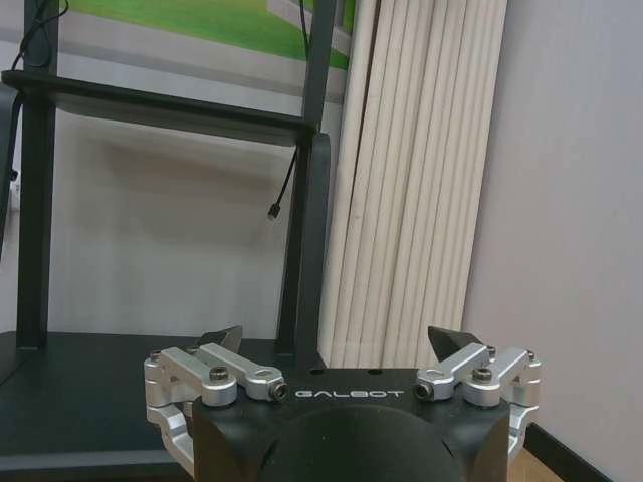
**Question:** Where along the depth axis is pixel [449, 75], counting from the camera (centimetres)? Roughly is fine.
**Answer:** 89 centimetres

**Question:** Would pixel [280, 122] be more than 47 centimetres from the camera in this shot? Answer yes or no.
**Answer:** yes

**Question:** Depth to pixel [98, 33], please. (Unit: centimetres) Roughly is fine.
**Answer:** 83 centimetres

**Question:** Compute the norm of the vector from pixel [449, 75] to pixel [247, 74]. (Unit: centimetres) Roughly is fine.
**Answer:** 47 centimetres

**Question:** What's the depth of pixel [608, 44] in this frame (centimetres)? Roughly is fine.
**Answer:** 71 centimetres

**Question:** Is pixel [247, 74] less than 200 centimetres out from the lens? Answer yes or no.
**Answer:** yes

